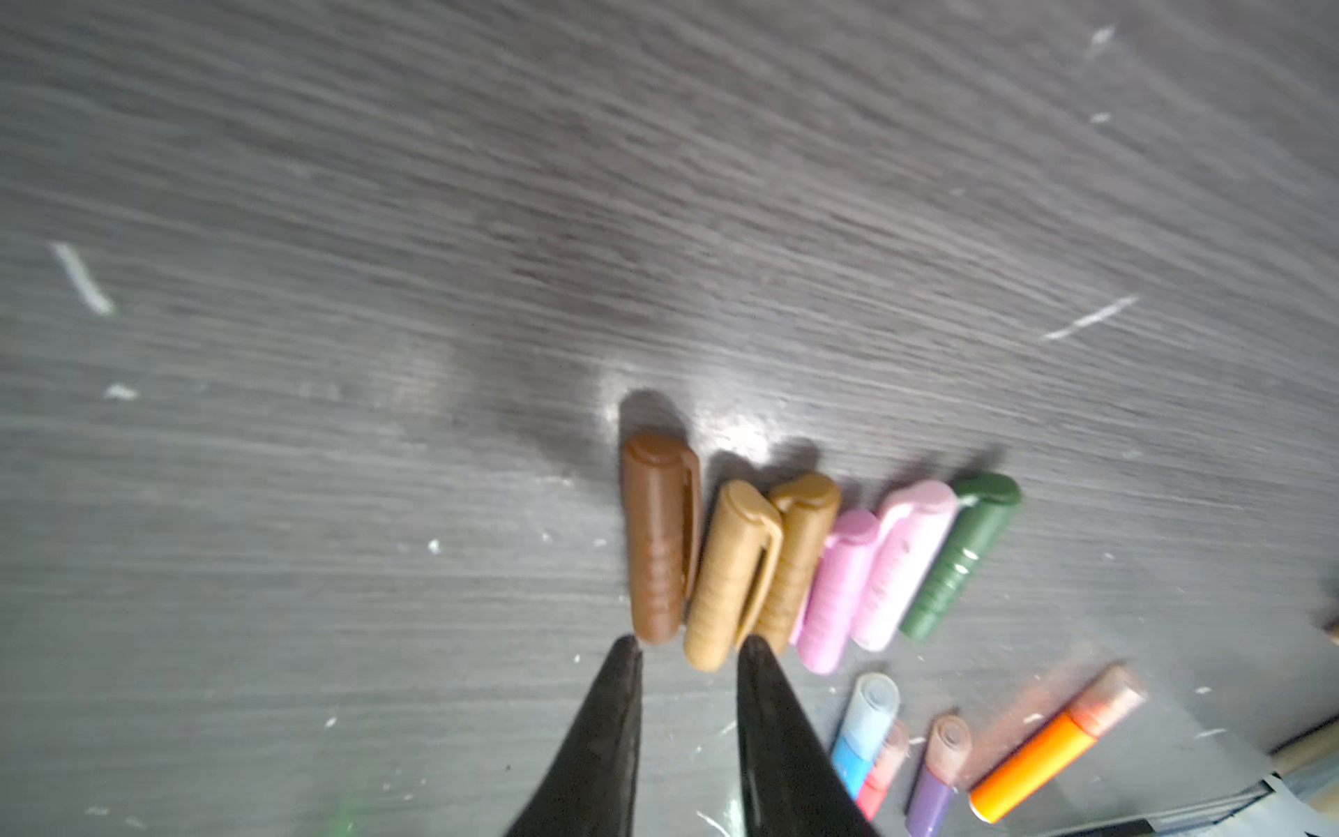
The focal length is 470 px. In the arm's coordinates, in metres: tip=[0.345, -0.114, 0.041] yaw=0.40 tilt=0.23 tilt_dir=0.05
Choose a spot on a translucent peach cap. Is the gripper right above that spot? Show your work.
Translucent peach cap: at (1104, 704)
Spot straight below the gripper: (663, 582)
Offset right in the picture ≈ 0.223 m
Offset up in the picture ≈ -0.151 m
Picture right, in the arm's axes = (cos(yaw), sin(yaw)) = (cos(0.40), sin(0.40)) = (0.921, 0.389)
Picture up, in the arm's axes = (-sin(yaw), cos(yaw)) = (-0.389, 0.921)
Move = offset right * picture right + offset up * picture up = 0.223 * (0.921, 0.389) + (-0.151) * (-0.389, 0.921) = (0.264, -0.052) m
Target = tip + move = (0.345, -0.114) + (0.264, -0.052) = (0.609, -0.166) m
Length of the move = sqrt(0.264^2 + (-0.052)^2) = 0.269 m
Lined up (within 0.02 m)? 0.269 >= 0.02, so no
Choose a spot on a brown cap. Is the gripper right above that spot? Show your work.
Brown cap: at (662, 472)
Spot straight below the gripper: (663, 582)
Offset right in the picture ≈ 0.000 m
Offset up in the picture ≈ 0.031 m
Picture right, in the arm's axes = (cos(yaw), sin(yaw)) = (cos(0.40), sin(0.40)) = (0.921, 0.389)
Picture up, in the arm's axes = (-sin(yaw), cos(yaw)) = (-0.389, 0.921)
Move = offset right * picture right + offset up * picture up = 0.000 * (0.921, 0.389) + 0.031 * (-0.389, 0.921) = (-0.012, 0.029) m
Target = tip + move = (0.345, -0.114) + (-0.012, 0.029) = (0.333, -0.085) m
Length of the move = sqrt((-0.012)^2 + 0.029^2) = 0.031 m
Lined up (within 0.02 m)? 0.031 >= 0.02, so no
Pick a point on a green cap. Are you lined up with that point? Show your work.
Green cap: at (987, 492)
Spot straight below the gripper: (663, 582)
Offset right in the picture ≈ 0.088 m
Offset up in the picture ≈ 0.008 m
Picture right, in the arm's axes = (cos(yaw), sin(yaw)) = (cos(0.40), sin(0.40)) = (0.921, 0.389)
Picture up, in the arm's axes = (-sin(yaw), cos(yaw)) = (-0.389, 0.921)
Move = offset right * picture right + offset up * picture up = 0.088 * (0.921, 0.389) + 0.008 * (-0.389, 0.921) = (0.078, 0.042) m
Target = tip + move = (0.345, -0.114) + (0.078, 0.042) = (0.423, -0.072) m
Length of the move = sqrt(0.078^2 + 0.042^2) = 0.089 m
Lined up (within 0.02 m)? 0.089 >= 0.02, so no
